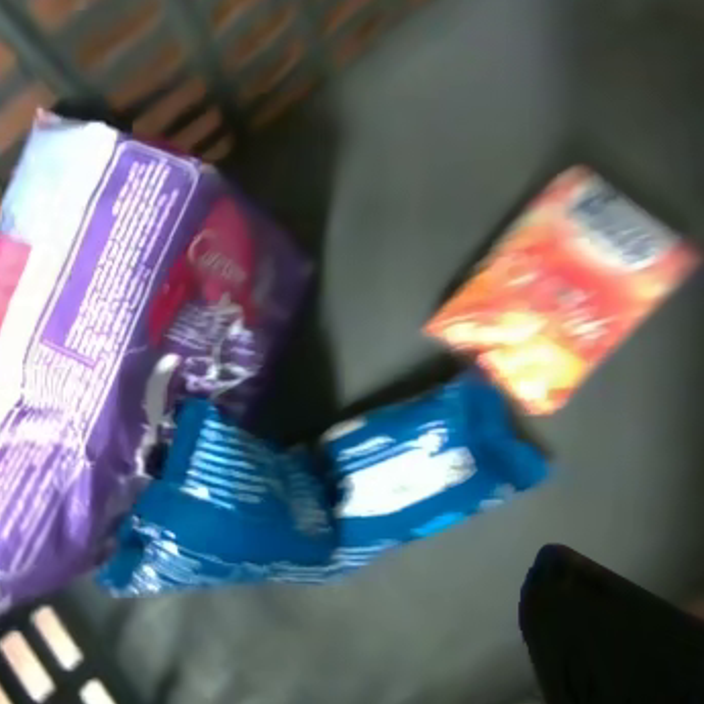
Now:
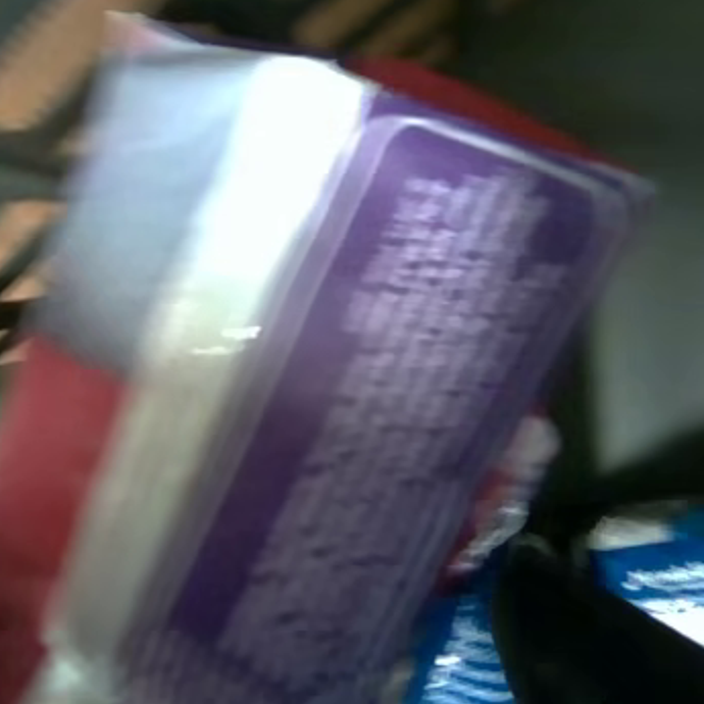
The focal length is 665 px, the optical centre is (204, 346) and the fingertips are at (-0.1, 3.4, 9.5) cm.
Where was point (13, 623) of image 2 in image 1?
out of view
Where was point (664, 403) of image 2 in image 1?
[372, 361]
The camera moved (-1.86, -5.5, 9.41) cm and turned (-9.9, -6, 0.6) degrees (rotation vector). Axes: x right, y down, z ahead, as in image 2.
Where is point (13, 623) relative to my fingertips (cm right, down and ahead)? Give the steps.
Same point in image 1: out of view, so can't triangulate
Estimated depth ~ 7.6 cm
Right of the camera = (x - centre x) * depth / focal length = (13 - 204) * 7.6 / 665 = -2.2 cm
Down from the camera = (y - centre y) * depth / focal length = (623 - 346) * 7.6 / 665 = 3.2 cm
Offset = (right, down, depth) - fingertips = (-2.2, 3.2, 7.6) - (-0.1, 3.4, 9.5) = (-2.1, -0.2, -1.9) cm
Is that point where the fingertips would close? maybe
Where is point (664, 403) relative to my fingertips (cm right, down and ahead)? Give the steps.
Same point in image 1: (372, 361)
Lens distortion: small
With the camera's turn undone = (372, 361) rotated by (9.9, 6, -0.6) degrees = (451, 242)
Disparity in x = 451 - 664 = -213 px
Pixels from centre = 451 - 204 = 247 px
Depth = (focal length * move right - pixels from centre * move ahead) / disparity = (665 * (-1.86) - 247 * 9.41) / (-213) = (-1236.9 - 2324.27) / (-213) = -3561.17 / (-213) = 16.7 cm
Right of the camera ~ 11.7 cm
Down from the camera ~ 1.4 cm
Offset = (right, down, depth) - fingertips = (11.7, 1.4, 16.7) - (-0.1, 3.4, 9.5) = (11.8, -2.0, 7.2) cm
Is that point where the fingertips would close? no
